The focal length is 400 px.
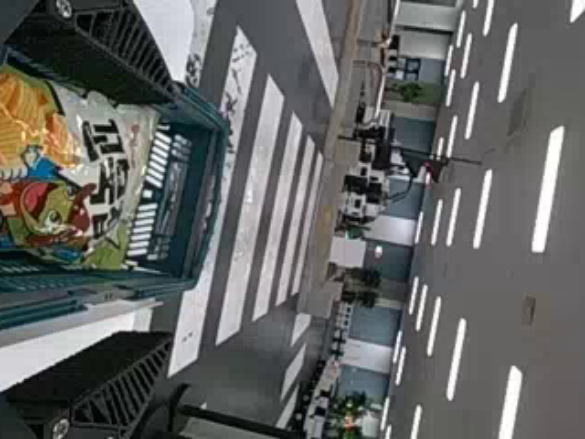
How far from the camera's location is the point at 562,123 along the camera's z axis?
12.386ft

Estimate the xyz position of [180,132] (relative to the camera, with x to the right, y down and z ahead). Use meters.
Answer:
(-0.136, -0.106, 0.495)

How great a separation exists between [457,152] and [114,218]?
32.188 ft

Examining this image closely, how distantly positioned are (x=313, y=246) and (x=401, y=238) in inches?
338.51

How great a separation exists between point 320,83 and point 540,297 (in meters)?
3.624

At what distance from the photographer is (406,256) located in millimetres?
14651

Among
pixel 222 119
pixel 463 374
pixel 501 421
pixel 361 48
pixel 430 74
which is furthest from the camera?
pixel 430 74

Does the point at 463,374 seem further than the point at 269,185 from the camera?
Yes

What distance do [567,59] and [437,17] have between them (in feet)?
37.059

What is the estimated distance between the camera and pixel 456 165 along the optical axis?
361.82 inches

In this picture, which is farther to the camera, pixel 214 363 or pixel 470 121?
pixel 470 121

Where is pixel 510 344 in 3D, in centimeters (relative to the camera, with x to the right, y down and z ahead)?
(231.0, 132.9, 400.6)

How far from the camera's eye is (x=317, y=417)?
8.842m

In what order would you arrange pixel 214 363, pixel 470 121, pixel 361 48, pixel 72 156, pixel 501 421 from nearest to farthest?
pixel 72 156 → pixel 214 363 → pixel 501 421 → pixel 361 48 → pixel 470 121

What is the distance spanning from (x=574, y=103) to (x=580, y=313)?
2.066 metres

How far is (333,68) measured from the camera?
601.8cm

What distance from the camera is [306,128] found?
4938 mm

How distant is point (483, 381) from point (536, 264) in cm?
175.6

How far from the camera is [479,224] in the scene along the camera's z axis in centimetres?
608.5

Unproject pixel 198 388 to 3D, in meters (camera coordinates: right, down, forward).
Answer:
(-0.701, 1.275, 3.042)

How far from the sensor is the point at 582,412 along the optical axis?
2.552 metres

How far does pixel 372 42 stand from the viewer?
6.654 m

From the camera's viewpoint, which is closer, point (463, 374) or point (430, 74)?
point (463, 374)
